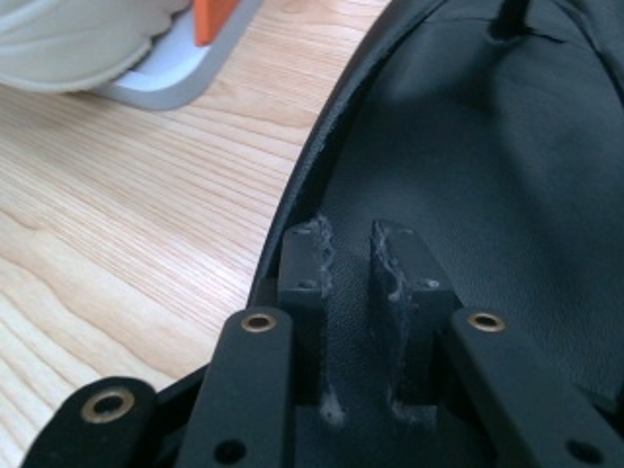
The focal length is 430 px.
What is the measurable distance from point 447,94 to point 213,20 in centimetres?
10.8

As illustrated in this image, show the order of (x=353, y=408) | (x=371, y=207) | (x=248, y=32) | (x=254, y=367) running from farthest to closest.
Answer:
(x=248, y=32), (x=371, y=207), (x=353, y=408), (x=254, y=367)

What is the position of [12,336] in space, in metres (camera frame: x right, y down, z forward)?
(-0.113, 0.039, 0.160)

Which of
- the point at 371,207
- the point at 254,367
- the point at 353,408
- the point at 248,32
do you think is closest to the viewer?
the point at 254,367

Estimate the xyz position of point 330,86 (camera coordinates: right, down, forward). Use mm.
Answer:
(8, -63, 181)

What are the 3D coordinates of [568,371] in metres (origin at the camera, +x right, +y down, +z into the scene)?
(0.057, 0.031, 0.093)

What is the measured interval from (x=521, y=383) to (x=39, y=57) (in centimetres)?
19.6

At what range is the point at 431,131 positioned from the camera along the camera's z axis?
134 millimetres

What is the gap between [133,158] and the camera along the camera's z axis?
18.5 centimetres

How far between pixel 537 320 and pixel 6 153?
9.14 inches

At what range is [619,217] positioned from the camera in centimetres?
10.4

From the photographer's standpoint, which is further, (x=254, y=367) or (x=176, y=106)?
(x=176, y=106)

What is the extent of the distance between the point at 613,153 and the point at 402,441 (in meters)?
0.09

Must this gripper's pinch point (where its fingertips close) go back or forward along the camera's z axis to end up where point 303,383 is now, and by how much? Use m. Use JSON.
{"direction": "back", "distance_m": 0.032}

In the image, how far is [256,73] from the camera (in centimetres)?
19.3

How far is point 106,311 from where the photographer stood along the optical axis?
0.513 feet

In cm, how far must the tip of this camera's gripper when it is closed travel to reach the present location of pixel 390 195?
2.8

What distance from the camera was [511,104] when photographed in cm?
13.3

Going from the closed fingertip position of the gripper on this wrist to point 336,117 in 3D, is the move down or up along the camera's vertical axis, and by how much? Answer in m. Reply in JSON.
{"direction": "up", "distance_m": 0.038}

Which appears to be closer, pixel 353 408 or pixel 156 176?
pixel 353 408

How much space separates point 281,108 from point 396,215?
83 mm

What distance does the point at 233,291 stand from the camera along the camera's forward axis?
0.15 m

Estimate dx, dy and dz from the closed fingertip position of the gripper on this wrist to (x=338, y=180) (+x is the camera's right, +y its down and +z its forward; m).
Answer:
(-0.001, -0.023, 0.018)

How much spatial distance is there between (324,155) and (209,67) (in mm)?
104

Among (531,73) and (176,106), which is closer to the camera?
(531,73)

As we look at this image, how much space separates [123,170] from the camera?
183 millimetres

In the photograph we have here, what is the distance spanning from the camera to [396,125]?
136 millimetres
